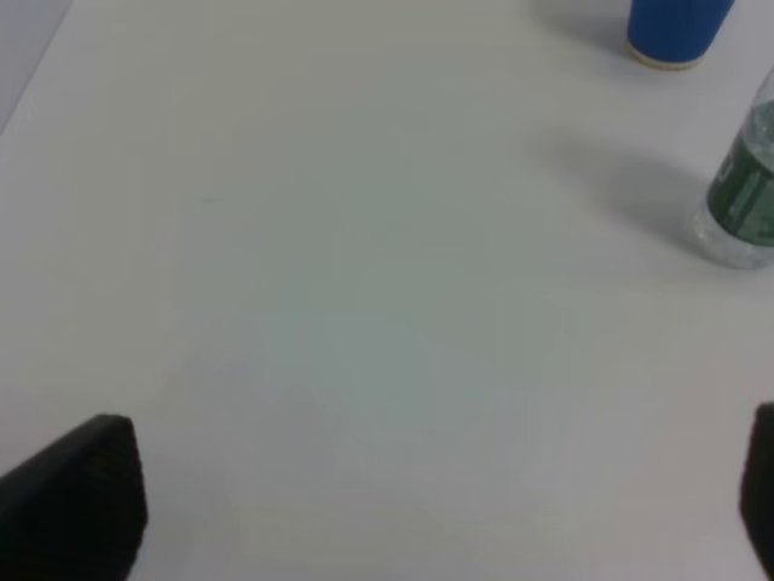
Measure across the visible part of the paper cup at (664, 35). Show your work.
Physical size ≈ 5.8 cm
Edge pixels: (627, 35), (716, 35)
Size in pixels = 716 - 627 = 89 px
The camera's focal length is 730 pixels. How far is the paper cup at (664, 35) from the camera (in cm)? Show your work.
Depth = focal length × physical size / size in pixels = 730 × 5.8 / 89 = 47.6 cm
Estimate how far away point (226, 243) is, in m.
0.44
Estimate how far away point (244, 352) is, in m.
0.39
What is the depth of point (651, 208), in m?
0.46
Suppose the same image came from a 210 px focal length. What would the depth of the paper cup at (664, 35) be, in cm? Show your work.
Depth = focal length × physical size / size in pixels = 210 × 5.8 / 89 = 13.7 cm
